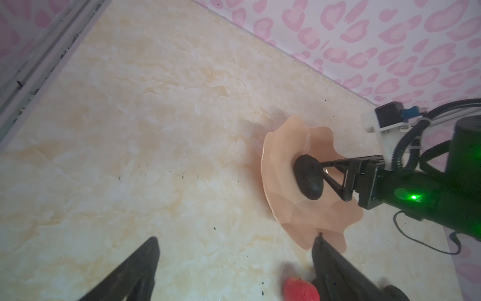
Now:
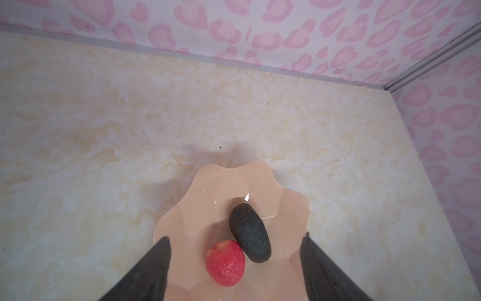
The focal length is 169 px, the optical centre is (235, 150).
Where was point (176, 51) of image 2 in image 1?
[268, 41]
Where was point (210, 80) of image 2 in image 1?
[289, 69]
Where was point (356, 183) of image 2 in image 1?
hidden
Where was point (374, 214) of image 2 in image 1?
[391, 211]
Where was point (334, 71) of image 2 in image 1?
[375, 97]
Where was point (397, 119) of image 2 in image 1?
hidden
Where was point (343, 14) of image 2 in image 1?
[400, 51]
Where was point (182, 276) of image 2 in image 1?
[267, 180]
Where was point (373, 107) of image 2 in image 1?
hidden
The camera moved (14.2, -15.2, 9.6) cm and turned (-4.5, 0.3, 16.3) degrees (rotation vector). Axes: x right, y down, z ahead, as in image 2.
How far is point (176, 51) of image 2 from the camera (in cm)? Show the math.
Match in image 1: (268, 41)
Lens distortion: small, but non-square pixels can throw off triangulation
Depth ≈ 40.0 cm
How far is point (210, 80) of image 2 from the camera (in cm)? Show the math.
Match in image 1: (289, 69)
Lens distortion: small, but non-square pixels can throw off triangulation
Depth ≈ 39.2 cm
